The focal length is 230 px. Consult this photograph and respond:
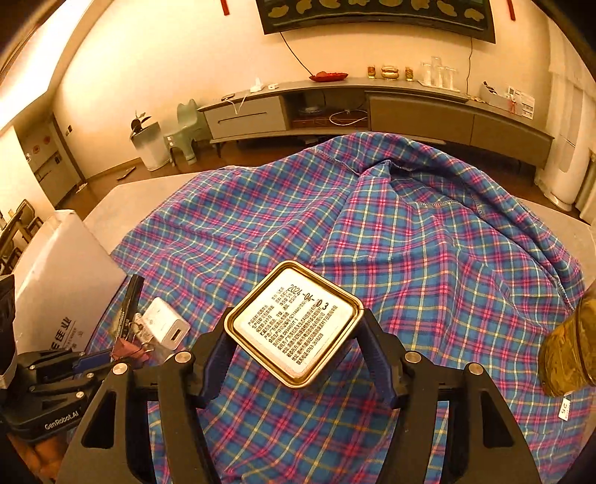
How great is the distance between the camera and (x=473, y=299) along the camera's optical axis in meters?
0.14

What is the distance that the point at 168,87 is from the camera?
4.759 feet

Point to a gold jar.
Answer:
(569,354)

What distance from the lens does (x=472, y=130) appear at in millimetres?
808

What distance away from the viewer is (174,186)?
402mm

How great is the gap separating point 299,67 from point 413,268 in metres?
1.61

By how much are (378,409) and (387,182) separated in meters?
0.20

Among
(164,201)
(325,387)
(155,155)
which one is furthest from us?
(155,155)

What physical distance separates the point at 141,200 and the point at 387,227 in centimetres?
47.8

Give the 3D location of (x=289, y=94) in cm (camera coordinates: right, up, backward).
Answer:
(-4.8, 90.0, -107.7)

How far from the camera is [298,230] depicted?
0.22 meters

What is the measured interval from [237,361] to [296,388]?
0.337 feet

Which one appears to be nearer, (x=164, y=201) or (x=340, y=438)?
(x=340, y=438)

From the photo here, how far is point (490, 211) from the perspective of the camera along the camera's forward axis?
17.9 centimetres

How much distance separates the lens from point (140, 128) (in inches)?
64.61

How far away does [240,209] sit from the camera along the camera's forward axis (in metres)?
0.28

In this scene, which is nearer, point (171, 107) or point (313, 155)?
point (313, 155)

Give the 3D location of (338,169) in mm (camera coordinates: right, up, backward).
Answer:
(55, 112, -290)

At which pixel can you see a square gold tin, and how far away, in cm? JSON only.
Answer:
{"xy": [294, 322], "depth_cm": 9.2}
